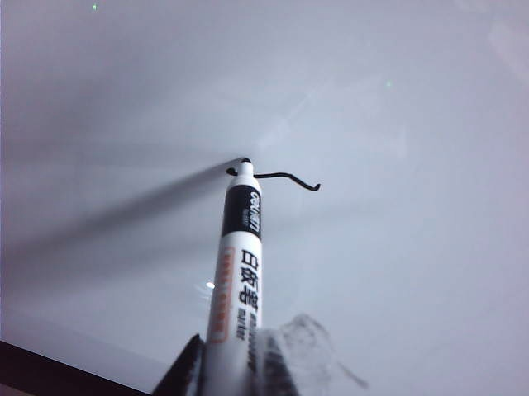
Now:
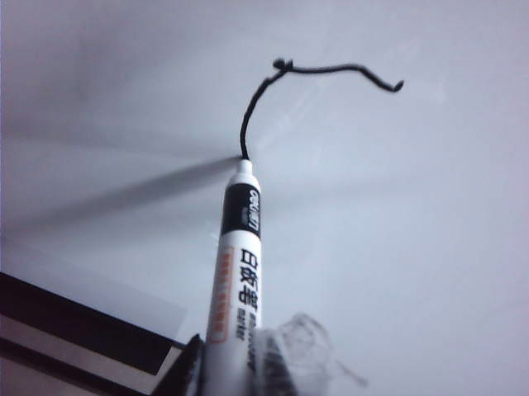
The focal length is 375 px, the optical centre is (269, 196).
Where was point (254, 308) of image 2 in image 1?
on the gripper
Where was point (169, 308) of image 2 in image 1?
[153, 364]
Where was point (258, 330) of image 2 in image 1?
on the gripper
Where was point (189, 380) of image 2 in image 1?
on the gripper
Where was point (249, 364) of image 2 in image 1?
on the gripper
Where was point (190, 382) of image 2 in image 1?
on the gripper
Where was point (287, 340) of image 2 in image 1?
on the gripper
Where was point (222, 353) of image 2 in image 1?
on the gripper
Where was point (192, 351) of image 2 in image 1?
on the gripper
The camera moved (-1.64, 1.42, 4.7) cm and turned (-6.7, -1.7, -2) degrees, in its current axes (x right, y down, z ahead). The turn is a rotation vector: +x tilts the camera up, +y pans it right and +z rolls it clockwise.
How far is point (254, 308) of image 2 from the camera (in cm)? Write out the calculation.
Match in image 1: it moves with the camera, so can't triangulate
Depth by eye ≈ 10.6 cm
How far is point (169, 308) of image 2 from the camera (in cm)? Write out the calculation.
Match in image 1: (153, 364)
Lens distortion: small
Without the rotation = (153, 364) rotated by (6.7, 1.7, 2) degrees = (165, 309)
Disparity in x = 165 − 169 = -4 px, too small to triangulate
Depth by eye ≈ 33.6 cm
